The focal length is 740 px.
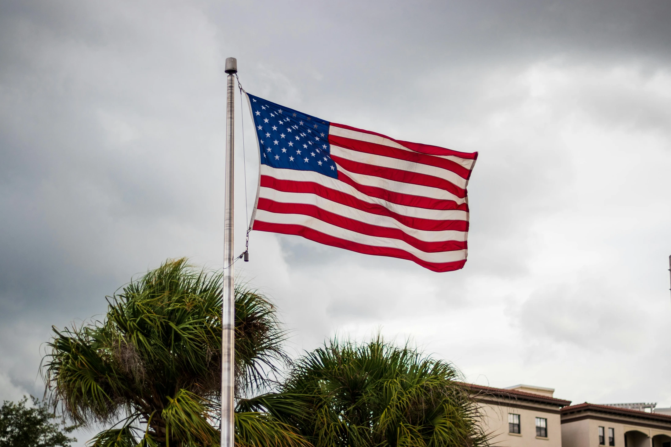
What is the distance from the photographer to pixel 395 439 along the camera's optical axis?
14265 millimetres

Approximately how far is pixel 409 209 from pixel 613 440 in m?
57.1

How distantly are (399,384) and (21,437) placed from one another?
34.6 meters

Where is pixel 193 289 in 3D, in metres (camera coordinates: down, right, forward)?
(1.24, -2.68, 14.04)

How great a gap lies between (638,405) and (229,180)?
7833 centimetres

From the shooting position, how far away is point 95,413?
12830 mm

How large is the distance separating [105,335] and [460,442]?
7.10 m

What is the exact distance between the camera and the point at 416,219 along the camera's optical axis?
13.8 metres

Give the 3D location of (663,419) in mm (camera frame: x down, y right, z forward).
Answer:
(17509, 29270, 66073)

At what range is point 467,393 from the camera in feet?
50.8

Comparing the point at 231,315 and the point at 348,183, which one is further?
the point at 348,183

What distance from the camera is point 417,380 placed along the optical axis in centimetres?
1491

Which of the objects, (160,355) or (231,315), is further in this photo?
(160,355)

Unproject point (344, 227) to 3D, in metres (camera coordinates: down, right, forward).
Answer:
(0.07, 0.15, 12.76)

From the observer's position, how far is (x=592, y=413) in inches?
2467

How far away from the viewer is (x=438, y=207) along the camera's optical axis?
13.9 m

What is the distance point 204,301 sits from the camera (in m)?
13.7

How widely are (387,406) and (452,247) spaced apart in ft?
11.0

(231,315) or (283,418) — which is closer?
(231,315)

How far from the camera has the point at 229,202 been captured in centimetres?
1091

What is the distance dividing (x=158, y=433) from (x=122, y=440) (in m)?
0.59
